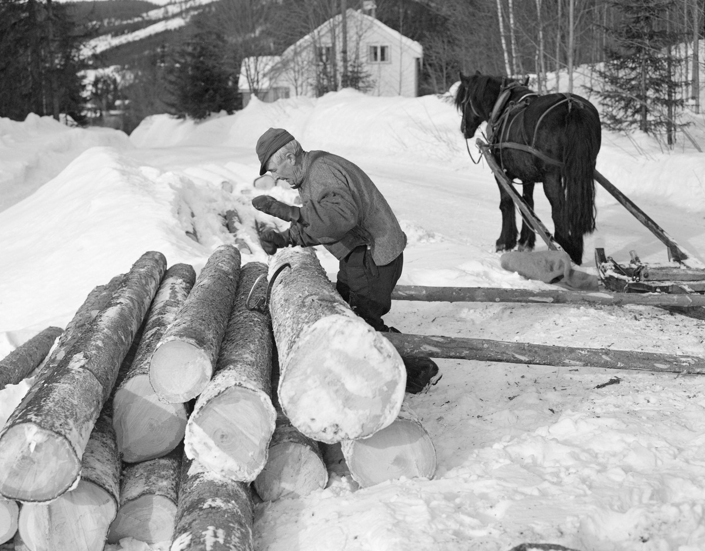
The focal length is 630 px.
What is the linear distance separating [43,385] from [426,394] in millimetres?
2233

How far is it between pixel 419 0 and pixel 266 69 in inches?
373

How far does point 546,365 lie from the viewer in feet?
12.0

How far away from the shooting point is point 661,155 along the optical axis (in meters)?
11.5

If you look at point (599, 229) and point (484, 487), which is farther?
point (599, 229)

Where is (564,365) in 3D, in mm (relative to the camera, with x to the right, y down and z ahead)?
(1163, 491, 3463)

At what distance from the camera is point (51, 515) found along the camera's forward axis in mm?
2631

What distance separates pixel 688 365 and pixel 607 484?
3.63 ft

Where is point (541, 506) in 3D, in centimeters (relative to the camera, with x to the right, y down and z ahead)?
(78, 95, 260)

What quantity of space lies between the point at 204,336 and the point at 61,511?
97 centimetres

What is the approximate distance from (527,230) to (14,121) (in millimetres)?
20669

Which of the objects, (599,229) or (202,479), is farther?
(599,229)

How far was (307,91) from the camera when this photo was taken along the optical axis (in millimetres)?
33094

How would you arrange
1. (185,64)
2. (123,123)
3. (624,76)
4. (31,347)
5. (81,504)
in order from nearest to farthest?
(81,504) → (31,347) → (624,76) → (185,64) → (123,123)

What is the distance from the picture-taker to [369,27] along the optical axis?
32031 millimetres

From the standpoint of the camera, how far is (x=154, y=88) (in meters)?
49.9

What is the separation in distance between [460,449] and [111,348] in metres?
1.93

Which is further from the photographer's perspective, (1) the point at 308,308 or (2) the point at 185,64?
(2) the point at 185,64

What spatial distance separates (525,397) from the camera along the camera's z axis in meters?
3.79

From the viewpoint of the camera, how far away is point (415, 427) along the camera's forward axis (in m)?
2.96

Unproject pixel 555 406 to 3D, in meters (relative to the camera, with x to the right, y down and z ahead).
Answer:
(1.16, 0.75, 3.63)

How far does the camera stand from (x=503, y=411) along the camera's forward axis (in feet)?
11.8

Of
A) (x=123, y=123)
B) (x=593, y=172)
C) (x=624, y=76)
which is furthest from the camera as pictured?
(x=123, y=123)
